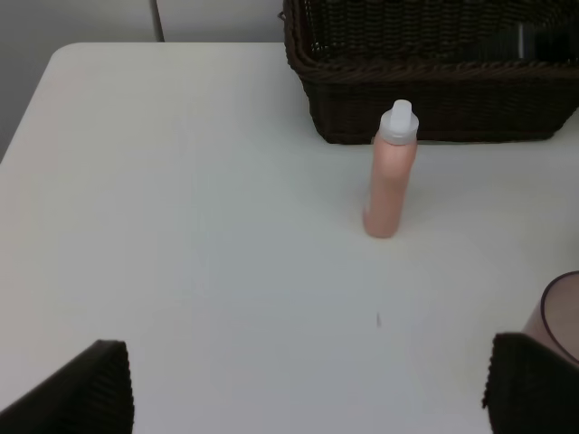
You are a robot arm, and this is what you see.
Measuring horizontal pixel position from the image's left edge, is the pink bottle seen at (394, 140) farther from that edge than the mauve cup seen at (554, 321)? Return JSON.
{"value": "no"}

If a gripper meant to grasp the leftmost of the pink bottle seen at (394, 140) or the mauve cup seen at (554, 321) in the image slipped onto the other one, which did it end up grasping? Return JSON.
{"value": "the mauve cup"}

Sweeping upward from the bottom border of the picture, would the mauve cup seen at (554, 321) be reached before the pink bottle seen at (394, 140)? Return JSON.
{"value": "yes"}

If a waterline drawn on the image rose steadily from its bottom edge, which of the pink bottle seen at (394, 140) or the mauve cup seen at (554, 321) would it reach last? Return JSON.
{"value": "the pink bottle"}

